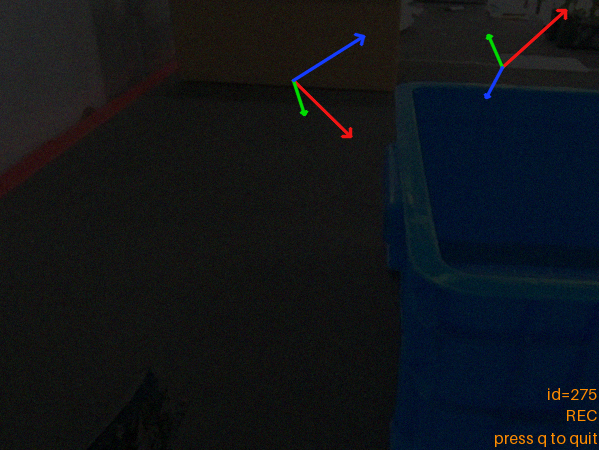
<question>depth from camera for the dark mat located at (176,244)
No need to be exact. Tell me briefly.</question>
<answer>Depth: 24 inches.</answer>
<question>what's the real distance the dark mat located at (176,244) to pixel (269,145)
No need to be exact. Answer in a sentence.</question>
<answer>The distance is about 12 inches.</answer>
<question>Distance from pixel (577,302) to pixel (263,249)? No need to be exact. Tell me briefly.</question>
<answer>Looks like 16 inches.</answer>
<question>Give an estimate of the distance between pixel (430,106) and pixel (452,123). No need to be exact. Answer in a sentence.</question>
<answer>It comes to 1 inch.</answer>
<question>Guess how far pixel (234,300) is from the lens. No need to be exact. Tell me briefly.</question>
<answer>Maybe 20 inches.</answer>
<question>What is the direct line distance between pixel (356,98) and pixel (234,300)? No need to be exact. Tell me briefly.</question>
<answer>Roughly 27 inches.</answer>
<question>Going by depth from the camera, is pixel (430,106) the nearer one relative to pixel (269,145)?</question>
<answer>Yes.</answer>
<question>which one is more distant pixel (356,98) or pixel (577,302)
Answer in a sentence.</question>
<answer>Pixel (356,98) is deeper.</answer>
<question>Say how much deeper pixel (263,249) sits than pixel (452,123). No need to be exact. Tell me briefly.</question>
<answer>Around 3 inches deeper.</answer>
